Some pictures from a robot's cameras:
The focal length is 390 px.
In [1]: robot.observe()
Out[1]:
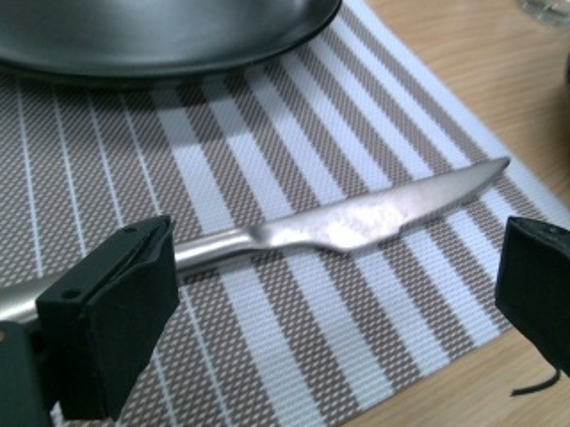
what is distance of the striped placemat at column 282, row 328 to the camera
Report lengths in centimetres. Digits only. 12.0
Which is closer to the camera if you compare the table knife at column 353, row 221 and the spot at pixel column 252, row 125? table knife at column 353, row 221
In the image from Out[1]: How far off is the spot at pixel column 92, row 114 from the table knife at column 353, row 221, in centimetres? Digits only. 11.7
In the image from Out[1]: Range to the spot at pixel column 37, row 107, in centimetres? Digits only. 16.3
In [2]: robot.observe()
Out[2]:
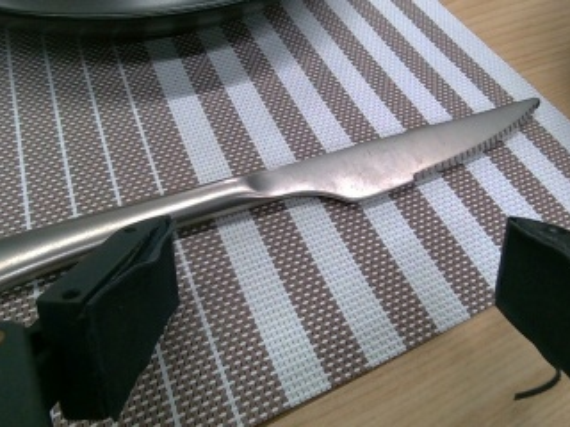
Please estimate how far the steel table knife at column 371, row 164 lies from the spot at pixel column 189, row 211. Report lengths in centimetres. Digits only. 6.2
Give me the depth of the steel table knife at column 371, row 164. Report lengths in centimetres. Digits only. 13.2
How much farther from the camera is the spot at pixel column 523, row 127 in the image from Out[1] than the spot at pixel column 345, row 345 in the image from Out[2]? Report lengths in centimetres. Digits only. 9.5
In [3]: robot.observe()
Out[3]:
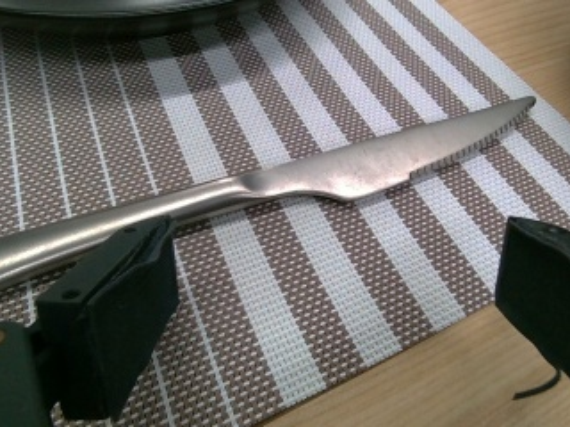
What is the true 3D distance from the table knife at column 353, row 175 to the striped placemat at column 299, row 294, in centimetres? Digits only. 4.5
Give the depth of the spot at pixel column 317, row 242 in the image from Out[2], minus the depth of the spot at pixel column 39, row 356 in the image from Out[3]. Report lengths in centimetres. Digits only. 5.8
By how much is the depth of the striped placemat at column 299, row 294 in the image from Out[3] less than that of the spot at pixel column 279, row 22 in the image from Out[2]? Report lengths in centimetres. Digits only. 7.1
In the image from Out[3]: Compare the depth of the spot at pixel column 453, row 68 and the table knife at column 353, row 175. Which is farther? spot at pixel column 453, row 68
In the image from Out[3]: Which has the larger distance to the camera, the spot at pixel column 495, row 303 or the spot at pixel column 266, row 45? spot at pixel column 266, row 45
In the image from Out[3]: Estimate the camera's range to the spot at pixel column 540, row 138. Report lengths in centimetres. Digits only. 14.9
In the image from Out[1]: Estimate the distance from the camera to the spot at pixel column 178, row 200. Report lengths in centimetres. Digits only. 14.4
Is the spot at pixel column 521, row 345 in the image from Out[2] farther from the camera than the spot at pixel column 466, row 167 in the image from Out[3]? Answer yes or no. No.
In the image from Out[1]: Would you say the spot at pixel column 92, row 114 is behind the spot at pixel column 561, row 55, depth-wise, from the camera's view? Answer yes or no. No.
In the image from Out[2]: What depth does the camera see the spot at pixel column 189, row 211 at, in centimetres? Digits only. 11.7
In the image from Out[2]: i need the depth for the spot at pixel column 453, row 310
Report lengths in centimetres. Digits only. 10.9
